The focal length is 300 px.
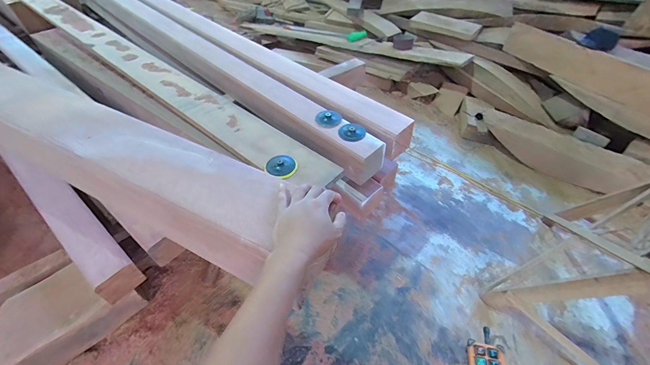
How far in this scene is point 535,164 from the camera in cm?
235.6

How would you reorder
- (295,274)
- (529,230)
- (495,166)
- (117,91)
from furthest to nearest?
(495,166) > (117,91) > (529,230) > (295,274)

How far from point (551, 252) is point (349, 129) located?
147.3 cm

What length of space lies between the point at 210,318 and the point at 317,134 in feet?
3.740

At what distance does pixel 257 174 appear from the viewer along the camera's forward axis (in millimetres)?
584

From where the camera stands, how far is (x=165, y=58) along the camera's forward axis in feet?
8.099

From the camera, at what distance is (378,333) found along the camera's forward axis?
5.041 feet

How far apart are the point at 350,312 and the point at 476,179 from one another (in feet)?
4.797

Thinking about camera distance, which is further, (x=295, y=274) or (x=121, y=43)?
(x=121, y=43)

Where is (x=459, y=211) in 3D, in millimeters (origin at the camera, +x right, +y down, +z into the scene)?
(948, 207, 2115)

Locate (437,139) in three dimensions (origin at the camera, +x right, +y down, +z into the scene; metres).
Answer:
(1.005, -0.390, 2.683)

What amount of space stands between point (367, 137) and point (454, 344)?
111.3 centimetres

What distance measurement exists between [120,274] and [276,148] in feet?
3.057

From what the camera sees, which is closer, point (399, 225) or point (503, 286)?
point (503, 286)

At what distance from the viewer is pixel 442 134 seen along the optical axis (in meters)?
2.730

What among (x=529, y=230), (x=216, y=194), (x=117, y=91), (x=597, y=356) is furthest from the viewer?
(x=117, y=91)

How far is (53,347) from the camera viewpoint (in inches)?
55.75

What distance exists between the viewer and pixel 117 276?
1396mm

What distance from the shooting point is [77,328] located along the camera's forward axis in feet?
4.752

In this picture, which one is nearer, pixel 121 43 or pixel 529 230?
pixel 529 230

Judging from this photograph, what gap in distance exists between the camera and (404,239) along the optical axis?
6.330 feet

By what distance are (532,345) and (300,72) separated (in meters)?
1.990

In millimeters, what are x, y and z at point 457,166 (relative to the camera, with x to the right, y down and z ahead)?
(1093, -135, 2460)
